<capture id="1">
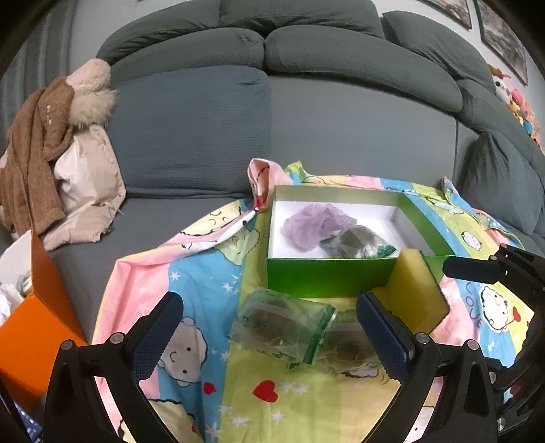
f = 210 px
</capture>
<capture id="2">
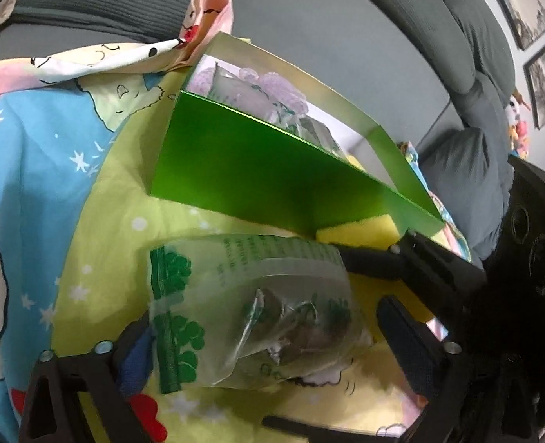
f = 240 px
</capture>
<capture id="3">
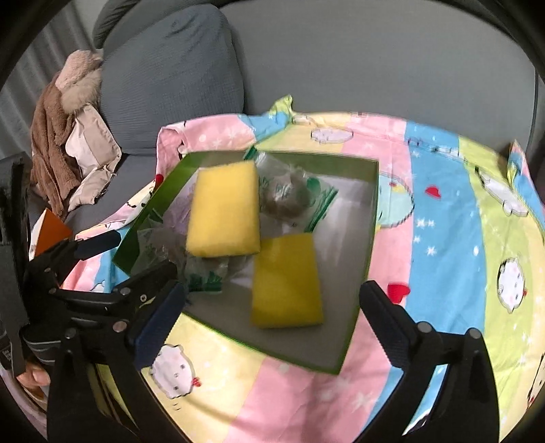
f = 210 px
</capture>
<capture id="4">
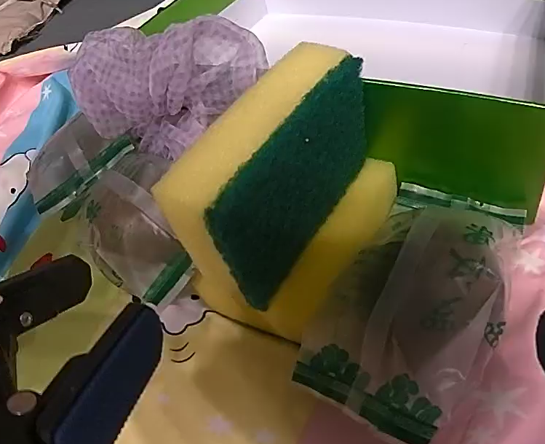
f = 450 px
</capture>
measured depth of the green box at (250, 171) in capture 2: 0.133 m.
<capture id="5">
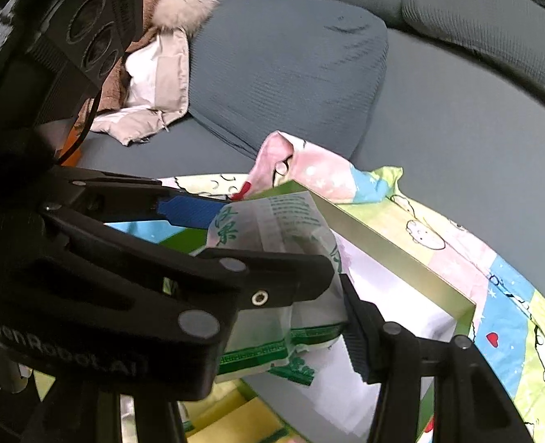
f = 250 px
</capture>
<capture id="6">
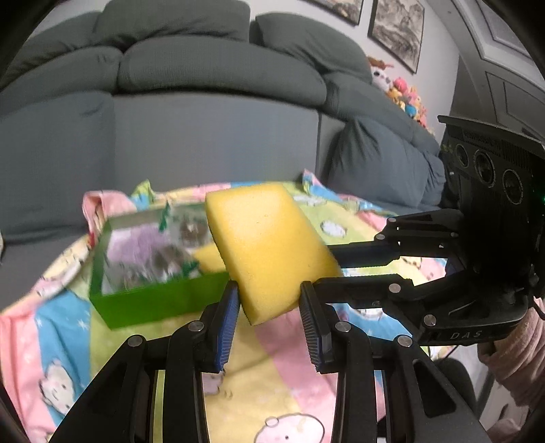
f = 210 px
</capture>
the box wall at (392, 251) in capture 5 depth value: 0.250 m.
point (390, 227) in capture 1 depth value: 0.394 m.
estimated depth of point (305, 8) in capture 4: 0.387 m.
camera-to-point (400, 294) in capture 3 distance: 0.178 m.
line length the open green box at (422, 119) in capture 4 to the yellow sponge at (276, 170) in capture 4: 0.077 m.
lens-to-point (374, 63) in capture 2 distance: 0.489 m.
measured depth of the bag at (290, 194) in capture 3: 0.218 m.
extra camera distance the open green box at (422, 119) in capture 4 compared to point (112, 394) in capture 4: 0.097 m.
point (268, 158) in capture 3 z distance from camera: 0.247 m.
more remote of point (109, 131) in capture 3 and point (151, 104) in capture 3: Point (109, 131) in capture 3.
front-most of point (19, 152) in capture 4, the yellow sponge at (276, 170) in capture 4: The yellow sponge at (276, 170) in capture 4.
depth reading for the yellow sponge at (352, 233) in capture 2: 0.179 m.
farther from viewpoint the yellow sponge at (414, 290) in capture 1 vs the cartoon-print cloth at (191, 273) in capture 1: The cartoon-print cloth.
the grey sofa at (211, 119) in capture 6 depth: 0.569 m.
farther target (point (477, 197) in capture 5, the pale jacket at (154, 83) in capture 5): The pale jacket at (154, 83) in capture 5.
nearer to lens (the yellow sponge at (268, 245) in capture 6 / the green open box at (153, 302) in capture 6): The yellow sponge.
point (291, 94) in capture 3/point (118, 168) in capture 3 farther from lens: Point (118, 168) in capture 3.
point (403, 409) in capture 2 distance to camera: 0.141 m.
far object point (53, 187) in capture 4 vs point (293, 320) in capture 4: Point (53, 187) in capture 4.
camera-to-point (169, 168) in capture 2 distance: 0.123 m.
